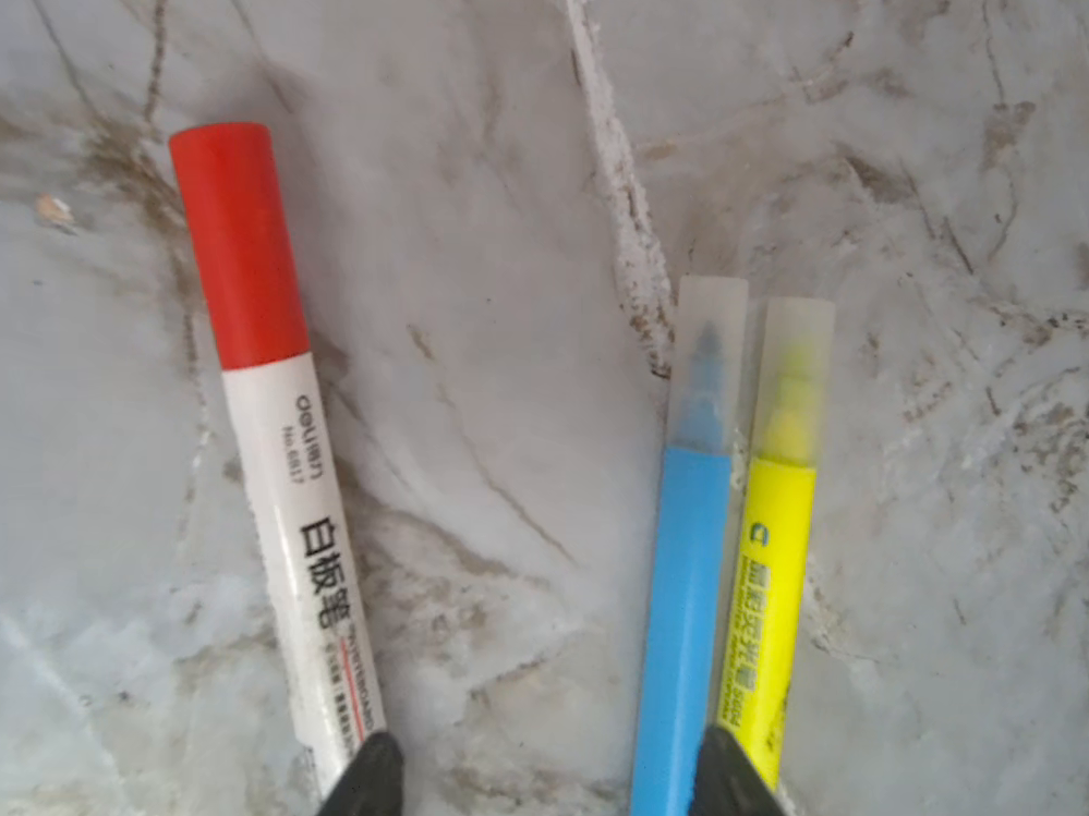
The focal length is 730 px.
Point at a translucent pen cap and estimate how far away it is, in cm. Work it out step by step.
Position in the image: (714, 295)
Edge pixels: (700, 451), (713, 277)
Size in pixels = sqrt((713 - 700)^2 + (451 - 277)^2) = 174 px
True size ≈ 3.5 cm
Distance from the camera = focal length * true size / size in pixels = 730 * 3.5 / 174 = 14.7 cm
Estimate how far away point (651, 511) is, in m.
0.167
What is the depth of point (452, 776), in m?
0.157
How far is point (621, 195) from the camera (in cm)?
16.0
